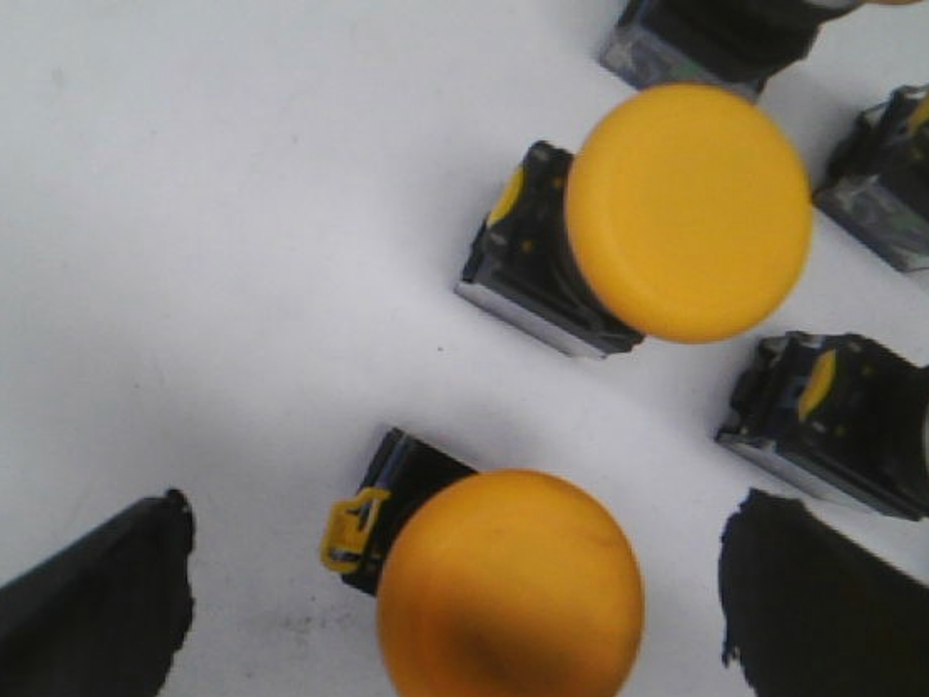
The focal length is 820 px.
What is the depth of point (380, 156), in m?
0.18
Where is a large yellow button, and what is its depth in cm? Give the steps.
Position in the image: (689, 213)
Edges: (599, 124), (779, 303)
Apparent span = sqrt((779 - 599)**2 + (303 - 124)**2) = 254 px
True span ~ 3.8 cm
Depth = focal length * true span / apparent span = 820 * 3.8 / 254 = 12.3 cm
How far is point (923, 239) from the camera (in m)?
0.20
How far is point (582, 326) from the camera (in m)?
0.16
